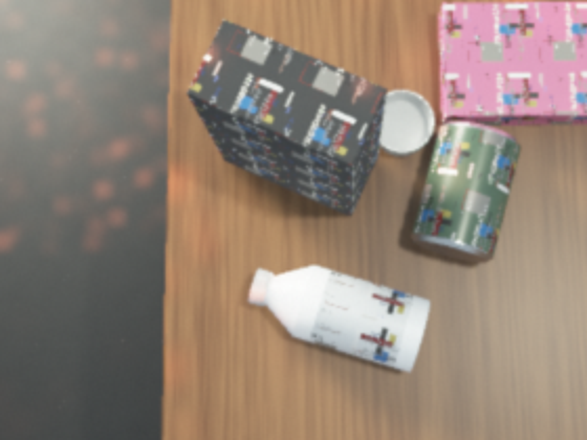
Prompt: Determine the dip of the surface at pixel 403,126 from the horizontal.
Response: 0°.

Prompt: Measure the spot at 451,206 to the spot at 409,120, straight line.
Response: 4.6 in.

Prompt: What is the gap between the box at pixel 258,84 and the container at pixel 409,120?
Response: 0.2 in.

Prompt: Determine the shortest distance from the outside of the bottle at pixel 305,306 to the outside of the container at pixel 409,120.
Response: 4.7 in.

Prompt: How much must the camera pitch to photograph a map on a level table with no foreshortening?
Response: 9°.

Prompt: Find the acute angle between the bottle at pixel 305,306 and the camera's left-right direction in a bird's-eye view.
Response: 17°.

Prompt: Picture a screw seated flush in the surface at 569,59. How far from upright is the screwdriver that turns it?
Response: 0°.

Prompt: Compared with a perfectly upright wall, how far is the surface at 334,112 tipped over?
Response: 90°.

